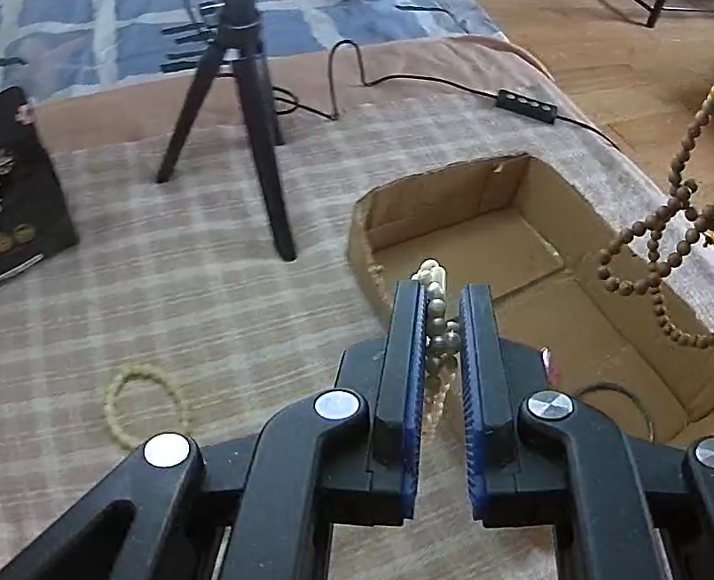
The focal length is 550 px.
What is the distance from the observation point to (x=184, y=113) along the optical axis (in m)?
0.387

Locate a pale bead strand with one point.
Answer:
[435, 283]

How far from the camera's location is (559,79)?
1216mm

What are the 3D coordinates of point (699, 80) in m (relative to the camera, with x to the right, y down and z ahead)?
(1.029, -0.592, 1.319)

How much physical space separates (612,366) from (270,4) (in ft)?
2.057

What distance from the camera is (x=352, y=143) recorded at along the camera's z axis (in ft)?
1.619

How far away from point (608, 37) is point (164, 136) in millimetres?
1463

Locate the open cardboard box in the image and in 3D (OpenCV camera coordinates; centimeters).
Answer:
[437,204], at (6.2, -6.5, 41.0)

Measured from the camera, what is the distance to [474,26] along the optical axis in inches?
27.36

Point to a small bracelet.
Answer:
(145, 397)

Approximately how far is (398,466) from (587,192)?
47.0cm

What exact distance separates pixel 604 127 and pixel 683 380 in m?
0.944

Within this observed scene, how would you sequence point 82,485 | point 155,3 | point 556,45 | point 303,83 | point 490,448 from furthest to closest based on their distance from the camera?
point 556,45
point 155,3
point 303,83
point 82,485
point 490,448

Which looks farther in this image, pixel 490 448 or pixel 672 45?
pixel 672 45

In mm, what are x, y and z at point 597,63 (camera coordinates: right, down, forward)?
(656, -604, 1294)

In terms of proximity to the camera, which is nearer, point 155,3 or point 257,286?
point 257,286

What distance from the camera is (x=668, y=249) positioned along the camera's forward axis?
0.442 meters

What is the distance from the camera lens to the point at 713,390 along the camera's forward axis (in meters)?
0.316

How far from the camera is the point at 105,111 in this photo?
481 mm

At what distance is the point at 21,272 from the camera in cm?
37.0
